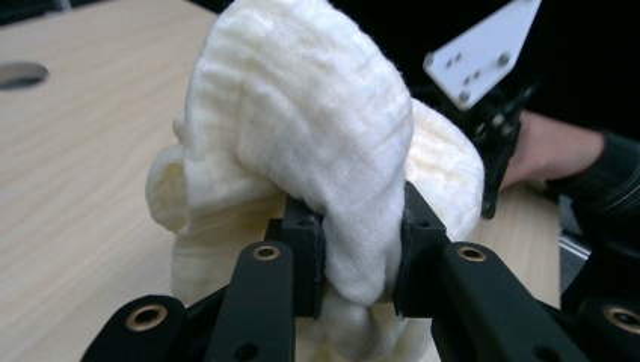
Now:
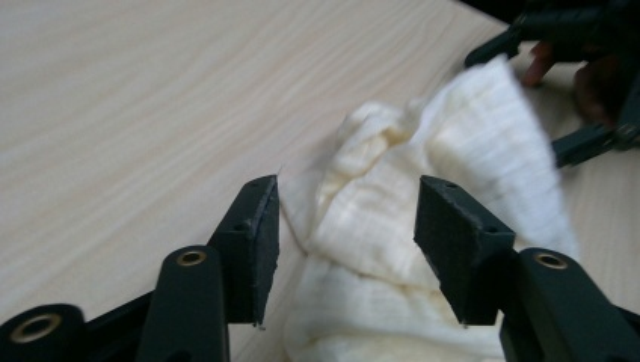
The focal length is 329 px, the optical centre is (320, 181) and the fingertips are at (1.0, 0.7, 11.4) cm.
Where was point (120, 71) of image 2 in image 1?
[57, 177]
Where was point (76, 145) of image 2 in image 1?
[16, 252]
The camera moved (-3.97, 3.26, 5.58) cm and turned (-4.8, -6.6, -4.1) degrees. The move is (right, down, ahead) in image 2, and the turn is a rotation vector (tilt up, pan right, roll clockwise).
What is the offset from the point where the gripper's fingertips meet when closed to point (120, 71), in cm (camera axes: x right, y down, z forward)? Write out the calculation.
Same point in image 1: (57, 177)
Lens distortion: small
Without the rotation = (57, 177) rotated by (4.8, 6.6, 4.1) degrees = (114, 135)
Parallax in y = 135 − 71 = 64 px
Pixels from centre = 135 − 181 = -46 px
Depth = (focal length × move down − pixels from centre × move ahead) / parallax = (329 × 3.26 − (-46) × 5.58) / 64 = (1072.54 − (-256.68)) / 64 = 1329.22 / 64 = 20.8 cm
Right of the camera ≈ -12.8 cm
Down from the camera ≈ -7.0 cm
Offset = (right, down, depth) − fingertips = (-12.8, -7.0, 20.8) − (1.0, 0.7, 11.4) = (-13.8, -7.7, 9.4) cm
Between the fingers? no
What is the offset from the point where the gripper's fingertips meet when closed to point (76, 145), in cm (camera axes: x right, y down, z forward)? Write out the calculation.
Same point in image 1: (16, 252)
Lens distortion: small
Without the rotation = (16, 252) rotated by (4.8, 6.6, 4.1) degrees = (80, 200)
Parallax in y = 200 − 145 = 55 px
Pixels from centre = 200 − 181 = 19 px
Depth = (focal length × move down − pixels from centre × move ahead) / parallax = (329 × 3.26 − 19 × 5.58) / 55 = (1072.54 − 106.02) / 55 = 966.52 / 55 = 17.6 cm
Right of the camera = (x − centre x) × depth / focal length = (76 − 320) × 17.6 / 329 = -13.1 cm
Down from the camera = (y − centre y) × depth / focal length = (145 − 181) × 17.6 / 329 = -1.9 cm
Offset = (right, down, depth) − fingertips = (-13.1, -1.9, 17.6) − (1.0, 0.7, 11.4) = (-14.1, -2.6, 6.2) cm
Between the fingers? no
